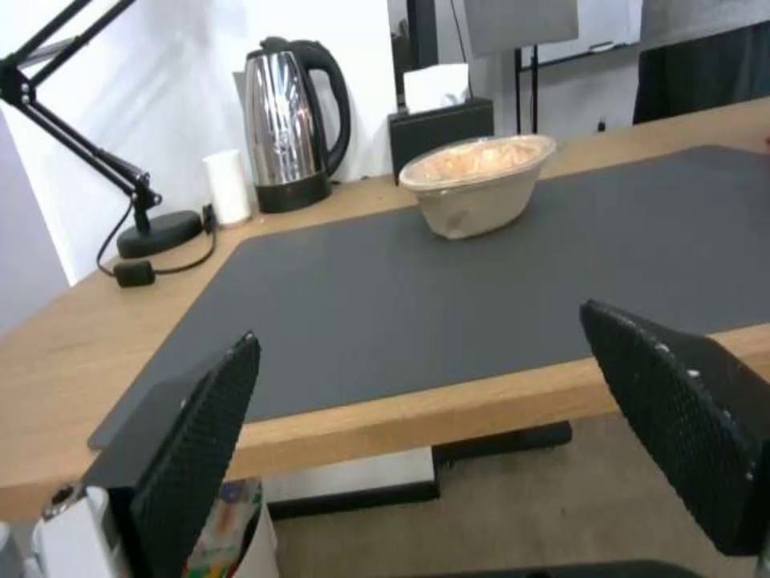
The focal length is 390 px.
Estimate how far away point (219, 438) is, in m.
0.09
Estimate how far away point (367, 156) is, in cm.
86.9
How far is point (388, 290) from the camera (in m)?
0.40
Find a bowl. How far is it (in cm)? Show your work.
Position in the image: (478, 185)
Endpoints: (418, 205), (546, 162)
Apparent span = √((546 - 418)² + (205 - 162)²) = 135 px
Physical span ≈ 15.2 cm
Distance from the camera = focal length · physical span / apparent span = 390 · 15.2 / 135 = 43.9 cm
